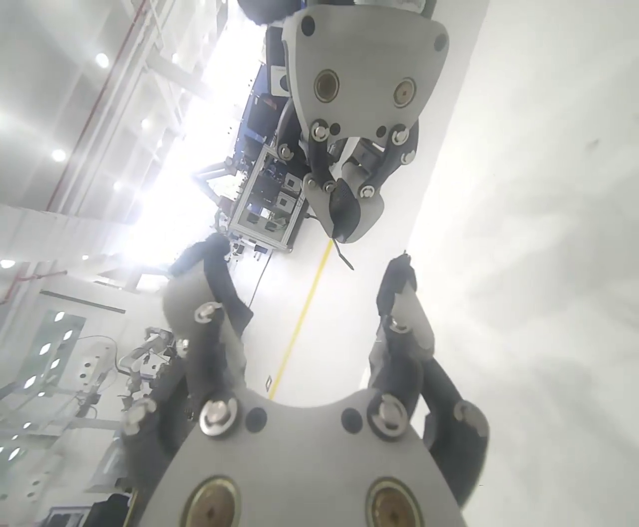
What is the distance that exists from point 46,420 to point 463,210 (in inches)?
183.45

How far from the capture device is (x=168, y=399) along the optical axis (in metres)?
0.07

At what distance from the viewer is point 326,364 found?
5.140ft

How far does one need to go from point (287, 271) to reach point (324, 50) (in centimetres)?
293.3

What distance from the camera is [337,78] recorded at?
103mm

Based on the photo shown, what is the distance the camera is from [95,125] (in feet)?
14.87

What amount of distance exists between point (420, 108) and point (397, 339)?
11.5 centimetres

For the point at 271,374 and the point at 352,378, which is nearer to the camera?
the point at 352,378

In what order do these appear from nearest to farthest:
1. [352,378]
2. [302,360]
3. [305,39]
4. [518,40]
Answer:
[305,39]
[518,40]
[352,378]
[302,360]

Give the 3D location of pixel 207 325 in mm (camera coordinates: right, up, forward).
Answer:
(-36, -23, 80)

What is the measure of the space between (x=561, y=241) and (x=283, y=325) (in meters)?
2.41

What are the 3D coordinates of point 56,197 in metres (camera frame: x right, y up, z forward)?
(-5.036, 1.279, 4.466)

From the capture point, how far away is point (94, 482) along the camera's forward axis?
2584mm

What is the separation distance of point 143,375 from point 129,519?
143.5 cm

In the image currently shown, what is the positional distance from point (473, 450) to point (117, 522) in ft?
15.30

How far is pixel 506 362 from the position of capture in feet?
0.67

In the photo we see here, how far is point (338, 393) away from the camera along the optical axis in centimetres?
135.6

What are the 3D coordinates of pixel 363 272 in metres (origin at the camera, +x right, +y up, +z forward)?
(0.399, -0.078, 1.573)

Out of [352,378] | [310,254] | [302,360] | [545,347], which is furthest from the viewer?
[310,254]

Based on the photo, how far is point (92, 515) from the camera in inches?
107.82

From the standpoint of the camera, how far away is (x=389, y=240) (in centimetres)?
146.0

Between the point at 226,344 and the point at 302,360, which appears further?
the point at 302,360
